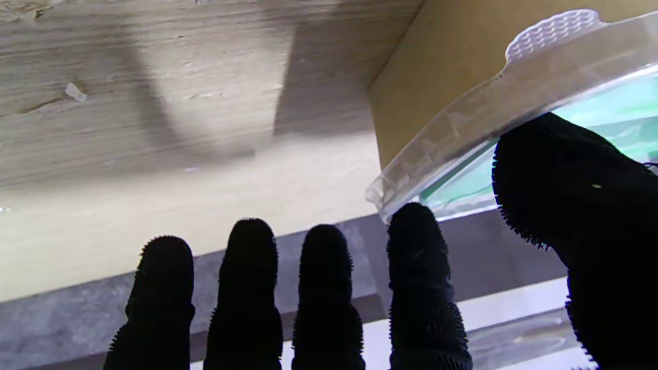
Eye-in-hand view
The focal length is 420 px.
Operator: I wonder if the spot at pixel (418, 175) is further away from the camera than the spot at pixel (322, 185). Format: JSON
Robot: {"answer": false}
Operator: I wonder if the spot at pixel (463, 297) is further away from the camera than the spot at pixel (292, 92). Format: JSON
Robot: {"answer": true}
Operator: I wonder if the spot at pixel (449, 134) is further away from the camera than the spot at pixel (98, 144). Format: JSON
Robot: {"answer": false}
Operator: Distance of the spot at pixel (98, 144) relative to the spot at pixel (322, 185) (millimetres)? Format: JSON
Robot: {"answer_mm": 148}
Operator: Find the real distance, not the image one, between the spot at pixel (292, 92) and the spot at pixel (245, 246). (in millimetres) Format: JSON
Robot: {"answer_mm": 53}
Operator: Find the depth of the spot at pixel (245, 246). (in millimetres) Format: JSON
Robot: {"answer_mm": 138}
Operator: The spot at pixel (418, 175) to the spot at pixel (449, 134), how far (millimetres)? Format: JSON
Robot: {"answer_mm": 15}
